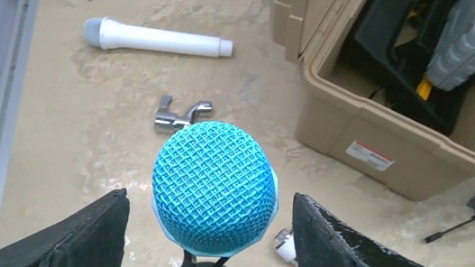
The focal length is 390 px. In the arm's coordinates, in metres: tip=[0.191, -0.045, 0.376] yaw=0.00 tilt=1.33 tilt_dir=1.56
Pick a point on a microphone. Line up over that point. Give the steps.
Microphone: at (214, 178)
Going straight down, the gripper lands at: (211, 199)
Error right in the picture ≈ 0.001 m
Error up in the picture ≈ 0.000 m
Picture right, in the arm's axes = (cos(yaw), sin(yaw)) = (cos(0.00), sin(0.00)) = (1.000, 0.000)
Picture up, in the arm's axes = (-sin(yaw), cos(yaw)) = (0.000, 1.000)
Move = error right × picture right + error up × picture up = 0.001 × (1.000, 0.000) + 0.000 × (0.000, 1.000) = (0.001, 0.000) m
Target = tip + move = (0.191, -0.045) + (0.001, 0.000) = (0.192, -0.045) m
Length of the move = √(0.001² + 0.000²) = 0.001 m
Already lined up (within 0.02 m)? 0.001 < 0.02, so yes
